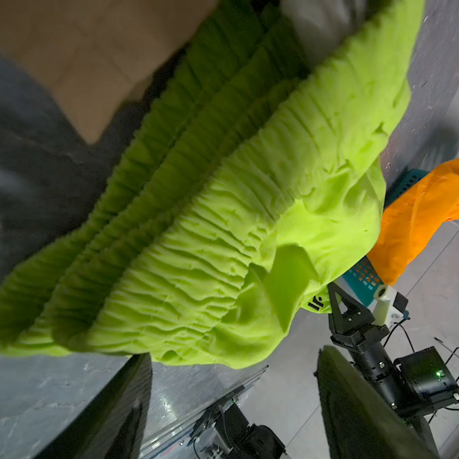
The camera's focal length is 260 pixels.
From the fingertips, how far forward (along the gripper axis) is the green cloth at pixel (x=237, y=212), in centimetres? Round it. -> 1 centimetre
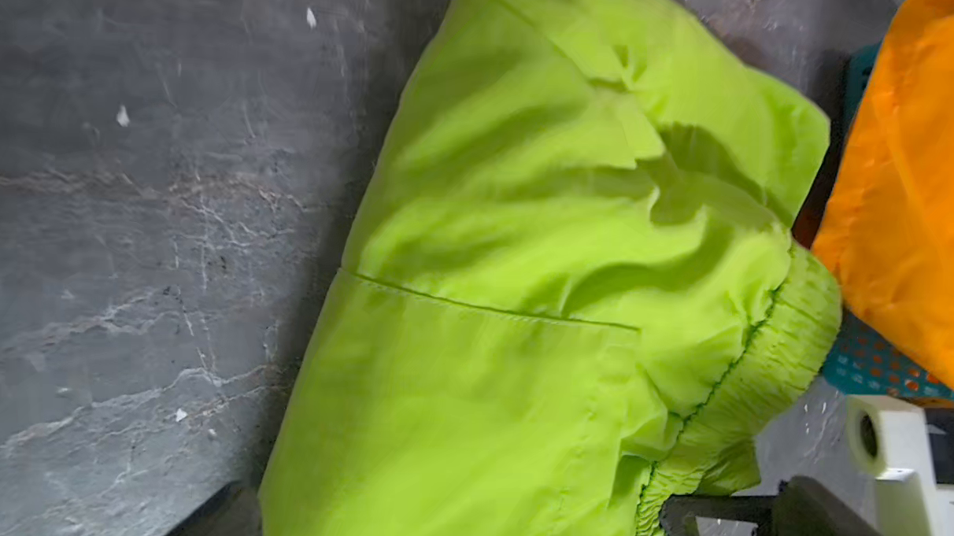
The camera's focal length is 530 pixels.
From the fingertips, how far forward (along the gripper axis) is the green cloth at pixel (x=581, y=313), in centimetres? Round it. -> 10 centimetres
